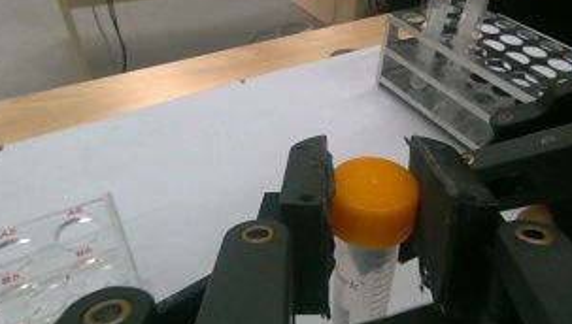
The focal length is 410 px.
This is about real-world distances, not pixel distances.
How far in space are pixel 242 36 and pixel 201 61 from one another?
5.414 ft

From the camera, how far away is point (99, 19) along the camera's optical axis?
1487mm

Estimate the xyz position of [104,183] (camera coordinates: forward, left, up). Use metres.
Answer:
(0.299, 0.125, -0.015)

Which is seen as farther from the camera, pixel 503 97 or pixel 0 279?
pixel 503 97

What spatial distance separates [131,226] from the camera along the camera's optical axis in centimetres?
27.0

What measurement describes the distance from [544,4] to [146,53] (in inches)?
60.99

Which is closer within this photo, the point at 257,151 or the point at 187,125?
the point at 257,151

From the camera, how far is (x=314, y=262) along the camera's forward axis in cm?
7.9

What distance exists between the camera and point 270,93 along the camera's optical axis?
388 mm

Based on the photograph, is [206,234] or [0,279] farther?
[206,234]

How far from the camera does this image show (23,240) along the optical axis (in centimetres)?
17.6

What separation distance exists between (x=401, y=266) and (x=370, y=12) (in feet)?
5.782

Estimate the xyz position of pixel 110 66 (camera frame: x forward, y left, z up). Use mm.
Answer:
(1654, 671, 368)

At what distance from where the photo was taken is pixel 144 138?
33.6 cm

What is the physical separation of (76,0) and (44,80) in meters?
0.485

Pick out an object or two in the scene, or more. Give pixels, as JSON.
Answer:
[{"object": "clear plastic graduated tube", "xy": [361, 266]}]

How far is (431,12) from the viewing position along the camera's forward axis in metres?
0.324

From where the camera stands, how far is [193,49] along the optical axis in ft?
6.266
